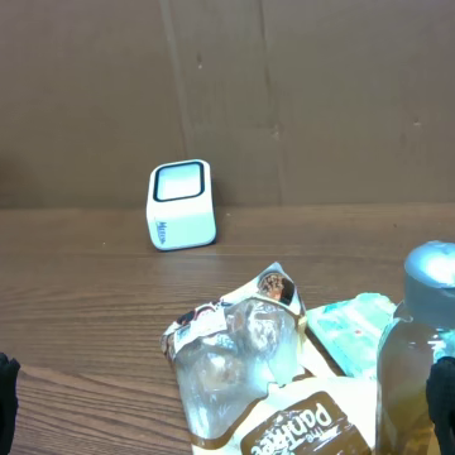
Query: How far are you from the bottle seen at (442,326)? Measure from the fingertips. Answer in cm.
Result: Looks like 11.4 centimeters.
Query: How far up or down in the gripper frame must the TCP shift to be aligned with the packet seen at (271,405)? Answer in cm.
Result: For the arm to point straight at the packet seen at (271,405), its up/down shift in gripper coordinates is 14.7 centimeters down.
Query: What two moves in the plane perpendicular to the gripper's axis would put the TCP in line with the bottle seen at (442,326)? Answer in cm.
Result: You'd move 8.7 centimeters to the right and 3.7 centimeters down.
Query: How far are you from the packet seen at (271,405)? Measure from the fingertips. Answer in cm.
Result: Looks like 19.4 centimeters.
